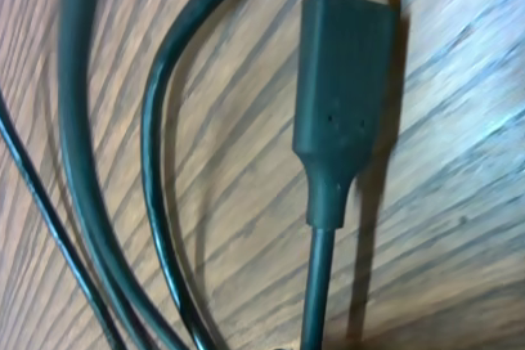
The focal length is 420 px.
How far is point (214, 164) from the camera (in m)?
0.11
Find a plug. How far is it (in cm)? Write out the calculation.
Position in the image: (348, 23)
Edges: (296, 107), (380, 114)
Apparent span = √((380 − 296)² + (114 − 107)²) = 84 px
Physical span ≈ 1.5 cm
Depth = focal length × physical span ÷ apparent span = 420 × 1.5 ÷ 84 = 7.5 cm
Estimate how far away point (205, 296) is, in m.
0.12
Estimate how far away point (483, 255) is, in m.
0.07
